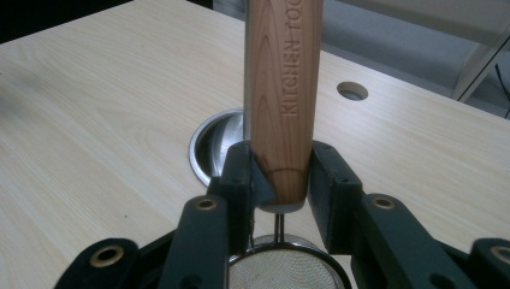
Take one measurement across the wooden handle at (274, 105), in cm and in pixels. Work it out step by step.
True size ≈ 2.3 cm
Edges: (249, 104), (314, 107)
Size in pixels = √((314 - 249)² + (107 - 104)²) = 65 px
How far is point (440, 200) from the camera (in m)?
0.298
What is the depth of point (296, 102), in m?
0.089
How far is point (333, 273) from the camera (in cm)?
8.6
